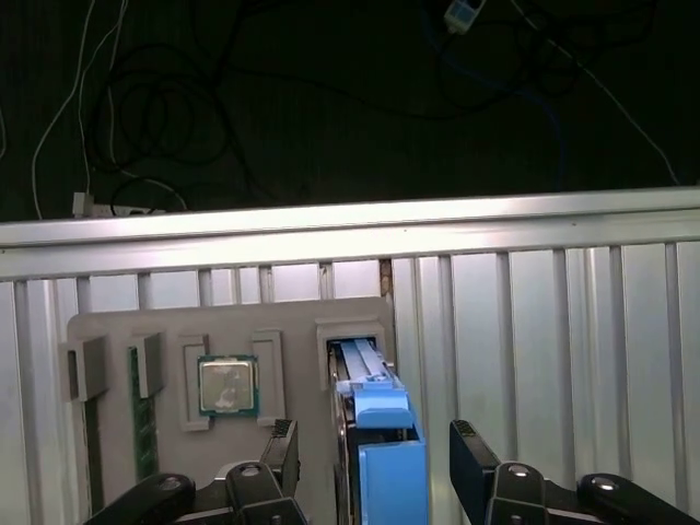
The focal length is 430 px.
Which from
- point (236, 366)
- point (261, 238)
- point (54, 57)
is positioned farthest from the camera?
point (54, 57)

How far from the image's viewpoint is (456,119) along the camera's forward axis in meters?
1.122

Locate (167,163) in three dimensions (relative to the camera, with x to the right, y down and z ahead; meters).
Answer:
(-0.463, -0.267, 1.094)

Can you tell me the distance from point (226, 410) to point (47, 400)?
12.3cm

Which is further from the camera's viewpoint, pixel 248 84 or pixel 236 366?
pixel 248 84

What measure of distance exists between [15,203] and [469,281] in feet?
4.069

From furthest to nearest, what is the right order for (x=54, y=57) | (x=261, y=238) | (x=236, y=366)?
(x=54, y=57) > (x=261, y=238) > (x=236, y=366)

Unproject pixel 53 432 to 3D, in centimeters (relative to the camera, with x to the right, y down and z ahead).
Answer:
(-19.5, 10.7, 28.0)

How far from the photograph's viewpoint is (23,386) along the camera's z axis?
0.914 feet

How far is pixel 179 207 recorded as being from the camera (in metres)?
1.095

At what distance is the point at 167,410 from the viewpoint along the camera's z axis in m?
0.275

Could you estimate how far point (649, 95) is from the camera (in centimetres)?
114.9

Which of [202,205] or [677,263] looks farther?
[202,205]

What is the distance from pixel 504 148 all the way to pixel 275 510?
1181mm

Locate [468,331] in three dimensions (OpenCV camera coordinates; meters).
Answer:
(0.080, 0.043, 0.292)

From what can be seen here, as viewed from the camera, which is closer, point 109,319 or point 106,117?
point 109,319

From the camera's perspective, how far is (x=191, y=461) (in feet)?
0.906

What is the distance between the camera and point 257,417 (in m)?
0.270

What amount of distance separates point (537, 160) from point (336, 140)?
20.95 inches

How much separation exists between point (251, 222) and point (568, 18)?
123.6cm

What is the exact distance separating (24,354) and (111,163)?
0.962m

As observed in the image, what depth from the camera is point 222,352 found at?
0.273 meters

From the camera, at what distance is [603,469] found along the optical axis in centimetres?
29.7
